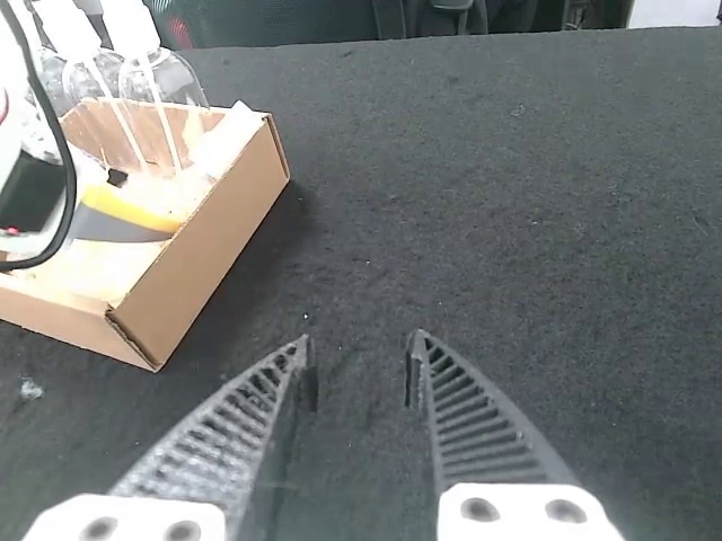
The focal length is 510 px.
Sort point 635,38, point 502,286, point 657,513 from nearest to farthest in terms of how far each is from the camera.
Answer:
point 657,513
point 502,286
point 635,38

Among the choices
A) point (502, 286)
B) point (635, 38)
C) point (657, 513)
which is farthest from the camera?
point (635, 38)

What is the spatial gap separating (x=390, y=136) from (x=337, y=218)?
8.1cm

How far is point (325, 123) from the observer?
38.6 centimetres

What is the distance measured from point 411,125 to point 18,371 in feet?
0.972

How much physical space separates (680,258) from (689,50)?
7.35 inches

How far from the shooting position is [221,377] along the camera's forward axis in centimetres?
26.9

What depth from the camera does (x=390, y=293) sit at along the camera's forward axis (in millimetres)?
283

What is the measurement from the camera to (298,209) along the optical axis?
0.337m

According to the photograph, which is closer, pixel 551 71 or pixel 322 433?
pixel 322 433

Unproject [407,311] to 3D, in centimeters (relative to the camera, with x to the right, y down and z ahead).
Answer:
(3.0, 2.4, 27.3)

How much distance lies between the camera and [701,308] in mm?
243

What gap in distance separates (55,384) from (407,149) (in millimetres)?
261

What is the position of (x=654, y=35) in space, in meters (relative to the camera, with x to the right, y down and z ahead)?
(0.220, -0.169, 0.371)

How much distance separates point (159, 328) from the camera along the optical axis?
26.5 centimetres

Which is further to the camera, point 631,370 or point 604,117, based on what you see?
point 604,117

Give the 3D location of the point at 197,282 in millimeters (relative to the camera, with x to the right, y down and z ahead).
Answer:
(-87, 9, 286)

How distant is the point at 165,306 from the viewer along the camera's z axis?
26.6cm

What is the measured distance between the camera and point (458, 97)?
37.3 cm

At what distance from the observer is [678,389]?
0.728 ft

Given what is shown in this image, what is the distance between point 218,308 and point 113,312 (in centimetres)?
7.2

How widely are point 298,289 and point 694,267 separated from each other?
20.8 centimetres

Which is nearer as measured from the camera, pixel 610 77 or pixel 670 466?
pixel 670 466
